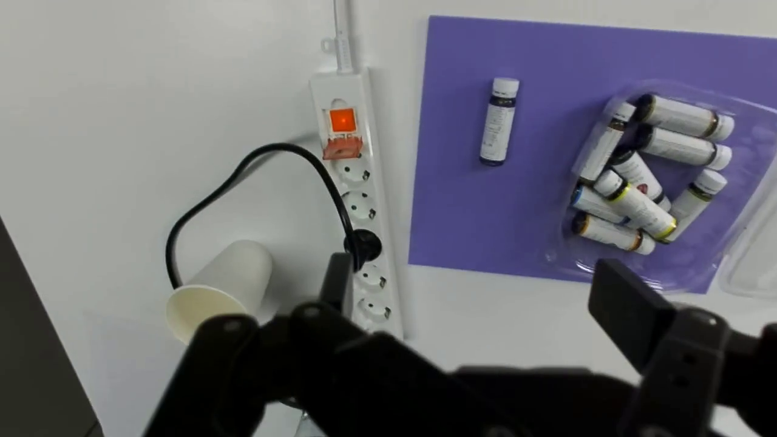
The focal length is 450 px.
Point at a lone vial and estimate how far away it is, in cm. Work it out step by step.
Position in the image: (498, 124)
Opposite edges: (491, 164), (506, 77)
Size in the image = √((506 − 491)² + (164 − 77)²) = 88 px
Real size ≈ 7.9 cm
Depth = focal length × real size / size in the image = 450 × 7.9 / 88 = 40.4 cm
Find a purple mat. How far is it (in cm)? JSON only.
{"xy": [462, 212], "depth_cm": 47.5}
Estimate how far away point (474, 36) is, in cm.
39.3
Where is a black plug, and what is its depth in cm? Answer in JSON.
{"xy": [363, 246], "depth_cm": 45.3}
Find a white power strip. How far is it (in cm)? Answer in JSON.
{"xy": [374, 181], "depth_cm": 43.2}
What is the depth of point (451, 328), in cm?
55.4
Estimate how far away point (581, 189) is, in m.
0.43
